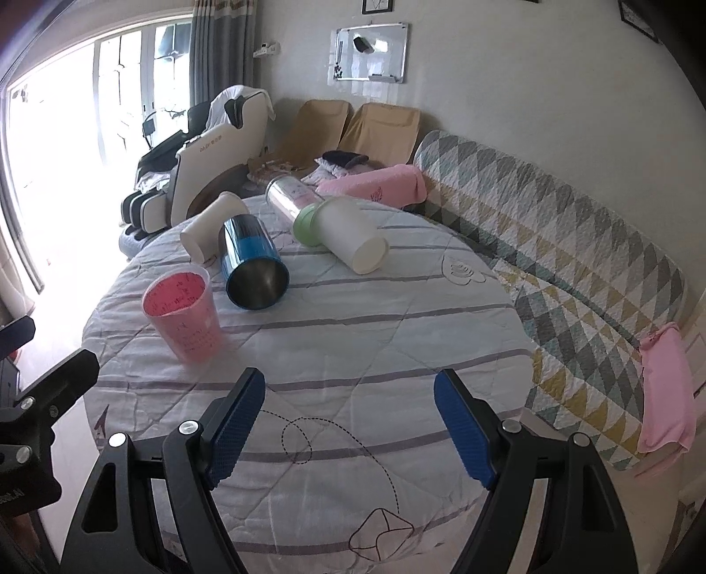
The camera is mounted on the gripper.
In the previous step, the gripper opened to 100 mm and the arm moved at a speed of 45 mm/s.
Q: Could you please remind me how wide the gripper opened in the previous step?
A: The gripper opened to 100 mm.
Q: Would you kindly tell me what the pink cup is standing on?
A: A striped tablecloth
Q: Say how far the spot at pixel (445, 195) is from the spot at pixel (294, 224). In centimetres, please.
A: 108.6
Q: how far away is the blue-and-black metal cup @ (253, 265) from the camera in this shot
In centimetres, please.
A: 24.3
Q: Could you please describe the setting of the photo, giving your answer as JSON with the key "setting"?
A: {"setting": "indoor living room"}
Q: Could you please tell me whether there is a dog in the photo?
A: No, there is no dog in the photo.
